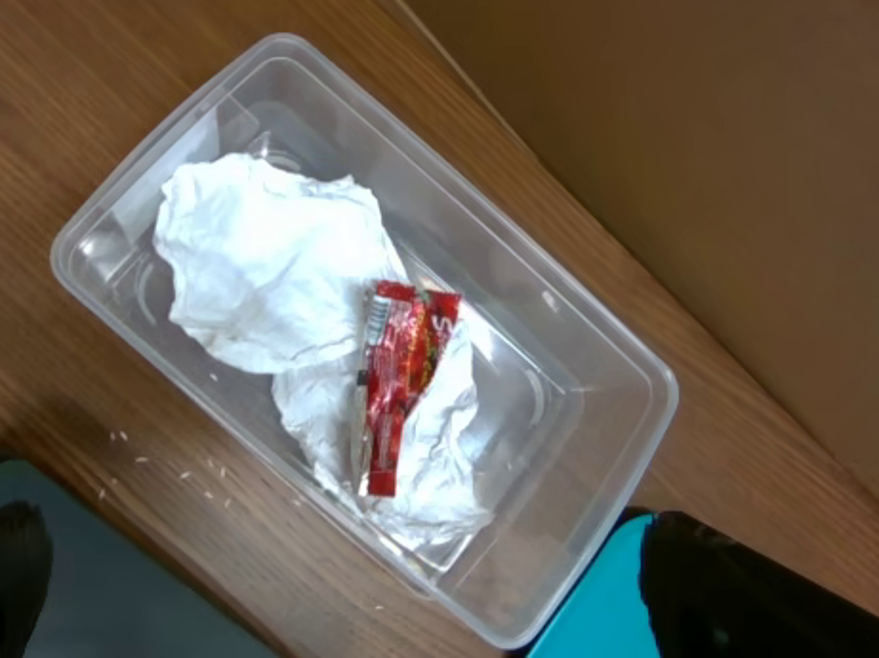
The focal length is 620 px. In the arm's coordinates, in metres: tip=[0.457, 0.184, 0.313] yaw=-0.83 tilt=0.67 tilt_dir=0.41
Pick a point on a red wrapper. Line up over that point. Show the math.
Red wrapper: pixel (412, 315)
Going straight down, the gripper lands at: (223, 449)
Error right in the image ≈ 0.114 m
Error up in the image ≈ 0.087 m
Image right, in the arm's axes = (cos(yaw), sin(yaw)) = (cos(-0.83), sin(-0.83)) = (0.675, -0.738)
Image up, in the arm's axes = (-sin(yaw), cos(yaw)) = (0.738, 0.675)
Move = error right × image right + error up × image up = 0.114 × (0.675, -0.738) + 0.087 × (0.738, 0.675) = (0.141, -0.025) m
Goal = tip + move = (0.457, 0.184) + (0.141, -0.025) = (0.598, 0.159) m
Length of the move = √(0.141² + (-0.025)²) = 0.143 m
Already lined up (within 0.02 m)? 0.143 ≥ 0.02, so no
